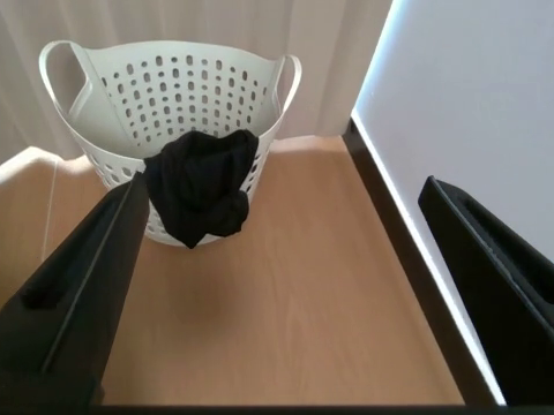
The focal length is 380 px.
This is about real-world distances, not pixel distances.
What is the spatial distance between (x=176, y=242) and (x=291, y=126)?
1.517ft

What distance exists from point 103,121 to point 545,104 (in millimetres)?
779

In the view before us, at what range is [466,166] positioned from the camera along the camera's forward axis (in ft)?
2.250

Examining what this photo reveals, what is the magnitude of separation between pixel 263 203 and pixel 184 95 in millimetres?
330

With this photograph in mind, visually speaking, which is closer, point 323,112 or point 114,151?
point 114,151

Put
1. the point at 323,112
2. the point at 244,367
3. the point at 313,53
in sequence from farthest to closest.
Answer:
the point at 323,112 > the point at 313,53 > the point at 244,367

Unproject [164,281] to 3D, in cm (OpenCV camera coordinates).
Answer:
(-24.5, 16.2, 80.5)

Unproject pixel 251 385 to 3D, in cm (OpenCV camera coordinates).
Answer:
(-5.0, 33.6, 70.4)

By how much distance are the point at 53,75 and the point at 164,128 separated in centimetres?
33.0

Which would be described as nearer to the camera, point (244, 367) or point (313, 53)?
point (244, 367)

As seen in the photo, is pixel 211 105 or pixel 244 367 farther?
pixel 211 105

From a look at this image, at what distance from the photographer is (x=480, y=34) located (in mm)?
622

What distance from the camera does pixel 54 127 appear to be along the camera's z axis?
85.3 cm

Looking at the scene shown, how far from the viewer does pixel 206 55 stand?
0.823 metres

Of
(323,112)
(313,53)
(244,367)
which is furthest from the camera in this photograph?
(323,112)

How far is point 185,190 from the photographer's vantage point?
58.9cm

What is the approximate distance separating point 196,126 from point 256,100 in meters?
0.208

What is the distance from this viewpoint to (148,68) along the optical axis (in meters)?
0.821

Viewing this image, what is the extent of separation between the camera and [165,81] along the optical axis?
858 mm

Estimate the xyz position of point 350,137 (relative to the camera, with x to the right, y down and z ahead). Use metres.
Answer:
(0.209, -0.201, 1.093)

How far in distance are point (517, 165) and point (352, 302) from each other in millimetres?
419

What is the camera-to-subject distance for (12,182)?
91.3 centimetres

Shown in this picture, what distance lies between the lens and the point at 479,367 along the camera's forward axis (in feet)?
2.278
